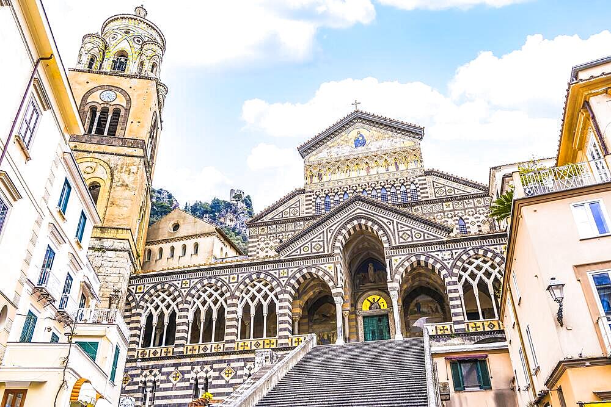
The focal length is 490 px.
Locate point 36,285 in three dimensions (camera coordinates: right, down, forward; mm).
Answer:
(-8265, 2539, 14953)

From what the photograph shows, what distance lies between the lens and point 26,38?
43.0ft

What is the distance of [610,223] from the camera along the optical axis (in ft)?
40.3

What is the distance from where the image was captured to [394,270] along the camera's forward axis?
27.3 meters

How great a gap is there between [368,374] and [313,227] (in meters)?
13.1

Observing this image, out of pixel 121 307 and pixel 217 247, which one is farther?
pixel 217 247

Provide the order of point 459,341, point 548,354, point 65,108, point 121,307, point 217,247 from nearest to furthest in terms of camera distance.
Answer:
point 548,354, point 65,108, point 459,341, point 121,307, point 217,247

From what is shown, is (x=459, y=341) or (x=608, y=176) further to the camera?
(x=459, y=341)

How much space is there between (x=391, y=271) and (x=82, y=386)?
17.6 m

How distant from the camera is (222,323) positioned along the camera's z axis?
32.2m

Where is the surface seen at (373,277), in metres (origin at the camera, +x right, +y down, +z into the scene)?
(4.47, 4.85, 31.89)

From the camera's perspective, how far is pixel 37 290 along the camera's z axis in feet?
49.3

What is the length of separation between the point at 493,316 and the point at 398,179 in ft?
41.3

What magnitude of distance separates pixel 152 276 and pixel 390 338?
49.7 ft

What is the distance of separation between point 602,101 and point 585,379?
9.30m

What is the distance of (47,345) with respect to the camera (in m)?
13.8

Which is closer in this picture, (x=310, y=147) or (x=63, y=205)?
(x=63, y=205)

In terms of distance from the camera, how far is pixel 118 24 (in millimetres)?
43656

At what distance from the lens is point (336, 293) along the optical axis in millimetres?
27531

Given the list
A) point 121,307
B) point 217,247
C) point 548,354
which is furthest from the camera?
point 217,247

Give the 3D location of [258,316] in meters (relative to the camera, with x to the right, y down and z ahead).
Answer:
(-3.06, 7.39, 31.77)

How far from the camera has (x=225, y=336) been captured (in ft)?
91.8

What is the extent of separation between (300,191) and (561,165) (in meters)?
22.1
